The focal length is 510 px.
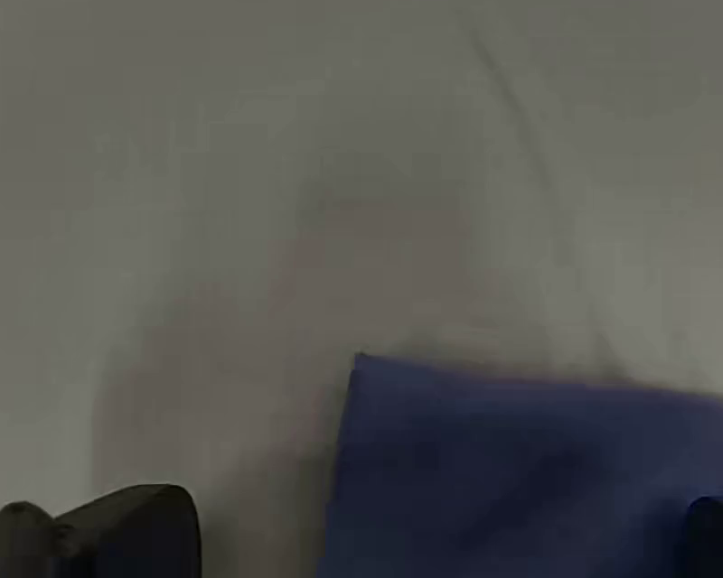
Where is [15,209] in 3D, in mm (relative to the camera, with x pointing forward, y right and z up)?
(148, -117, 25)

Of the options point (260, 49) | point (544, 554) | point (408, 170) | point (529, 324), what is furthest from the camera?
point (260, 49)

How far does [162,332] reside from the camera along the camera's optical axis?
0.126 m

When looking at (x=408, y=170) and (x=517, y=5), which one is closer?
(x=408, y=170)

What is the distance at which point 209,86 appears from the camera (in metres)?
0.166

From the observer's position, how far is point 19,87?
178 mm

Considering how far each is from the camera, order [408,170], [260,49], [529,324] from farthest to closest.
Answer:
[260,49]
[408,170]
[529,324]

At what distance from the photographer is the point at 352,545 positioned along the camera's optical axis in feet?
0.326

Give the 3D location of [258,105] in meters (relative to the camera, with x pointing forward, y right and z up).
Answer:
(0.159, -0.035, 0.059)

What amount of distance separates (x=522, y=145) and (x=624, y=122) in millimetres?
40

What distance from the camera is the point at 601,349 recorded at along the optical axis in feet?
0.380

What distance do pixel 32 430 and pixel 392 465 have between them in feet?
0.308

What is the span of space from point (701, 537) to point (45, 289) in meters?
0.175

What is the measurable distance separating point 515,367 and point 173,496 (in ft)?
0.261

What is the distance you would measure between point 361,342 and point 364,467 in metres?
0.030

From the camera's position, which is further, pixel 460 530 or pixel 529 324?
pixel 529 324

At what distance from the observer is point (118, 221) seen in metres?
0.142

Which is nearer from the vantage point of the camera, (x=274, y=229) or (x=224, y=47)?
(x=274, y=229)

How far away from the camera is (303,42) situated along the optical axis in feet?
0.570

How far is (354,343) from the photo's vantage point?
0.121 m

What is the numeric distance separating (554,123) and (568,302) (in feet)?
0.210

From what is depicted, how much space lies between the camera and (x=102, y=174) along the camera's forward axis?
15.1 cm

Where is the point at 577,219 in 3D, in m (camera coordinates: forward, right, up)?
(0.133, 0.060, 0.019)
